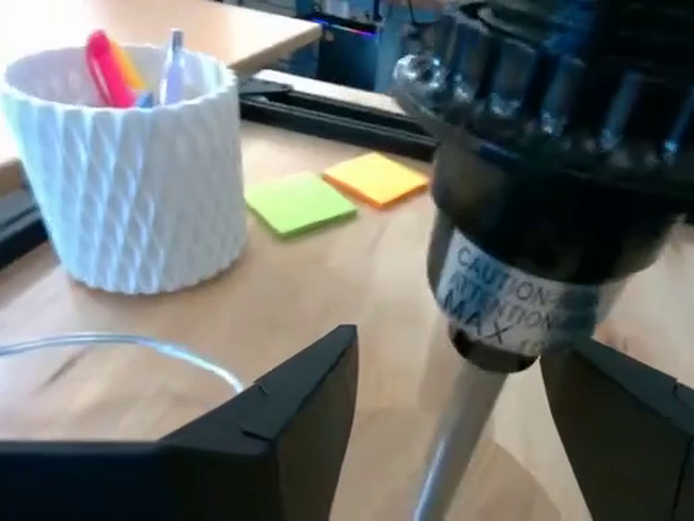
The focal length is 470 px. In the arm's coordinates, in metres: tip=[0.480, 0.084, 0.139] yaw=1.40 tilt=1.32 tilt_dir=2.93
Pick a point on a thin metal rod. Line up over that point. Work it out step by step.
Thin metal rod: pixel (453, 433)
Spot straight below the gripper: below the picture
Offset right in the picture ≈ -0.002 m
Offset up in the picture ≈ -0.021 m (measured parallel to the ground, though from here the point appears above the landing spot)
Picture right, in the arm's axes = (cos(yaw), sin(yaw)) = (cos(1.40), sin(1.40)) = (0.170, 0.985)
Picture up, in the arm's axes = (-sin(yaw), cos(yaw)) = (-0.985, 0.170)
Move = offset right × picture right + offset up × picture up = -0.002 × (0.170, 0.985) + (-0.021) × (-0.985, 0.170) = (0.020, -0.006) m
New position = tip + move = (0.480, 0.084) + (0.020, -0.006) = (0.500, 0.078) m
Distance to move = √(0.020² + (-0.006)²) = 0.021 m
Lined up already (within 0.02 m)? 0.021 ≥ 0.02, so no
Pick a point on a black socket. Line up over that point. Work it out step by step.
Black socket: pixel (600, 172)
Spot straight below the gripper: below the picture
Offset right in the picture ≈ 0.003 m
Offset up in the picture ≈ -0.031 m (measured parallel to the ground, though from here the point appears above the landing spot)
Picture right, in the arm's axes = (cos(yaw), sin(yaw)) = (cos(1.40), sin(1.40)) = (0.170, 0.985)
Picture up, in the arm's axes = (-sin(yaw), cos(yaw)) = (-0.985, 0.170)
Move = offset right × picture right + offset up × picture up = 0.003 × (0.170, 0.985) + (-0.031) × (-0.985, 0.170) = (0.031, -0.002) m
New position = tip + move = (0.480, 0.084) + (0.031, -0.002) = (0.511, 0.082) m
Distance to move = √(0.031² + (-0.002)²) = 0.031 m
Lined up already (within 0.02 m)? 0.031 ≥ 0.02, so no
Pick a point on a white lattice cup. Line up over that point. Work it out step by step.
White lattice cup: pixel (130, 159)
Spot straight below the gripper: below the picture
Offset right in the picture ≈ -0.151 m
Offset up in the picture ≈ 0.145 m
Picture right, in the arm's axes = (cos(yaw), sin(yaw)) = (cos(1.40), sin(1.40)) = (0.170, 0.985)
Picture up, in the arm's axes = (-sin(yaw), cos(yaw)) = (-0.985, 0.170)
Move = offset right × picture right + offset up × picture up = -0.151 × (0.170, 0.985) + 0.145 × (-0.985, 0.170) = (-0.168, -0.124) m
New position = tip + move = (0.480, 0.084) + (-0.168, -0.124) = (0.312, -0.040) m
Distance to move = √((-0.168)² + (-0.124)²) = 0.209 m
Lined up already (within 0.02 m)? 0.209 ≥ 0.02, so no
